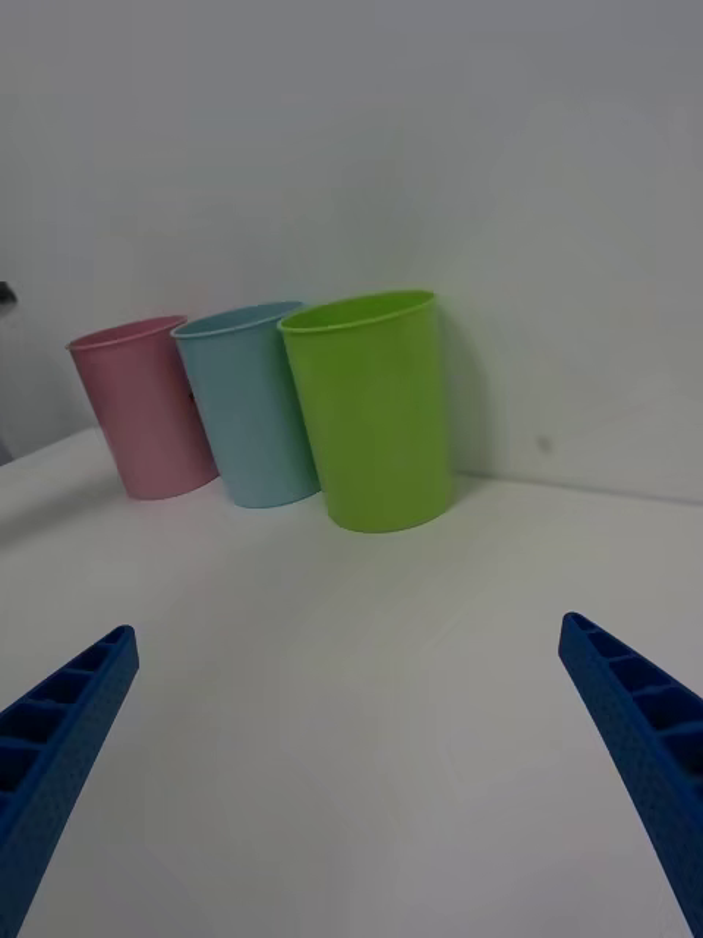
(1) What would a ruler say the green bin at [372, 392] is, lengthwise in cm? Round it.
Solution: About 25 centimetres.
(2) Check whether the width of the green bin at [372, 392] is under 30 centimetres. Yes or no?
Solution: Yes.
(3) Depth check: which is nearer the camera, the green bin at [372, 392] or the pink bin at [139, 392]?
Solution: The green bin.
